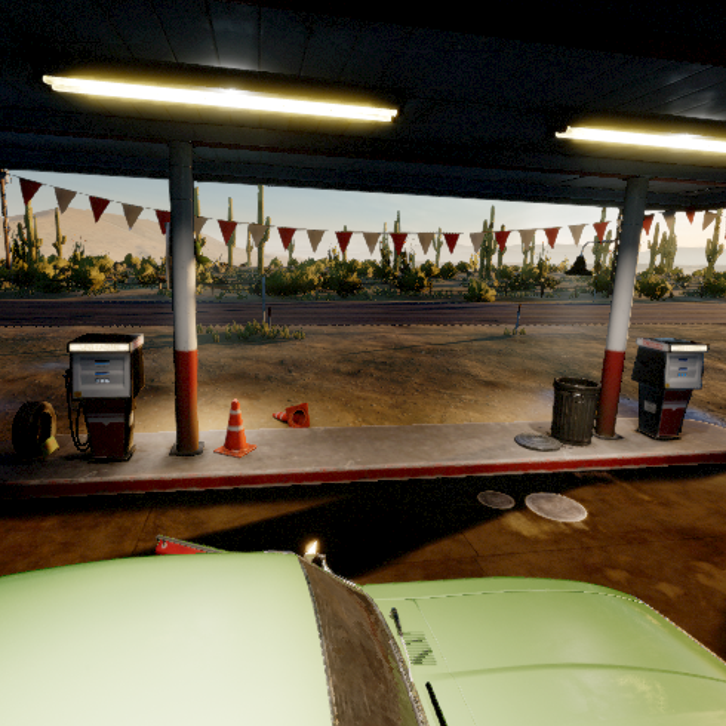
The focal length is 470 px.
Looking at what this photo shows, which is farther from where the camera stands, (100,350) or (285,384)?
(285,384)

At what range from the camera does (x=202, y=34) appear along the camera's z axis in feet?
10.4

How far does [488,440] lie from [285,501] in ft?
10.7

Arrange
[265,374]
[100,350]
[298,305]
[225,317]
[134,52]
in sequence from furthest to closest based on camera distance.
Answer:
1. [298,305]
2. [225,317]
3. [265,374]
4. [100,350]
5. [134,52]

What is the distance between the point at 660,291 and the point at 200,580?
36176mm

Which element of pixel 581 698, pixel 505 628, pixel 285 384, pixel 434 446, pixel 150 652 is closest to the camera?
pixel 150 652

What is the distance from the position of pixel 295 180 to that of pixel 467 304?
19486 millimetres

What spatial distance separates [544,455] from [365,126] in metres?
4.93

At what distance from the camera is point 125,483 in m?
5.52

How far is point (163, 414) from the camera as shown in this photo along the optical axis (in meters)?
8.13

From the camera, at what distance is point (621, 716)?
2037mm

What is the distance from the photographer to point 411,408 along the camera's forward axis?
9.09 m

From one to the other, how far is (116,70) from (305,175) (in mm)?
4570

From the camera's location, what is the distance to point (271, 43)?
3.28 metres

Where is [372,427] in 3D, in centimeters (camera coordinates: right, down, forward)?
(14, 100, 754)

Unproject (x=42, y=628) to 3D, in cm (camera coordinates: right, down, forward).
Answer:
(-113, 93, 168)

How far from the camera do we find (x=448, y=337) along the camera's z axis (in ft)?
51.6

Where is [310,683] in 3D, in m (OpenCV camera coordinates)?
(-0.18, 1.05, 1.61)

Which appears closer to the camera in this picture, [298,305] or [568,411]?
[568,411]

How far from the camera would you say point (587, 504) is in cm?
587

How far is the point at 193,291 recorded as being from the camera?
5849 millimetres

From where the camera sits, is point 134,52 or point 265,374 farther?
point 265,374

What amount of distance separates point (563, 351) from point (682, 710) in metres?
13.0
